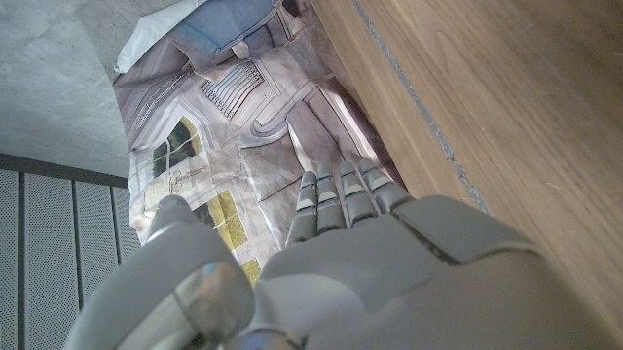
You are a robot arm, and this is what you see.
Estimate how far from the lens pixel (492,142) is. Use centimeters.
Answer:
approx. 19.4 centimeters
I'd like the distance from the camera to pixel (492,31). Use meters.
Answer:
approx. 0.151 meters
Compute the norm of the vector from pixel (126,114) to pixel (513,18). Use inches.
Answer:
approx. 41.6 inches
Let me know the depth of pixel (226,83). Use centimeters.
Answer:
approx. 67.0 centimeters
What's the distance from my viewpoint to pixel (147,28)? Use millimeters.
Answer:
approx. 751 millimeters
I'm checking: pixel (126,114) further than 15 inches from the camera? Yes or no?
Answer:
yes
